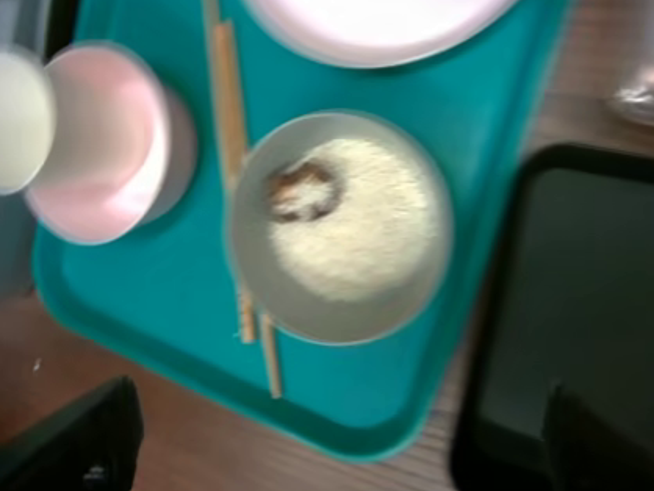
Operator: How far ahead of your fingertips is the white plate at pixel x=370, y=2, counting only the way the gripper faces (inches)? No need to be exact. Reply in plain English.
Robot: In the gripper's forward direction, the gap from the tips to the white plate at pixel x=370, y=2 measures 9 inches.
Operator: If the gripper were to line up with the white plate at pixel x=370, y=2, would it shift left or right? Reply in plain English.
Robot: The white plate at pixel x=370, y=2 lies to the gripper's right.
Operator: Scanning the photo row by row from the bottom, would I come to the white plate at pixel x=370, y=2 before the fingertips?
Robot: No.
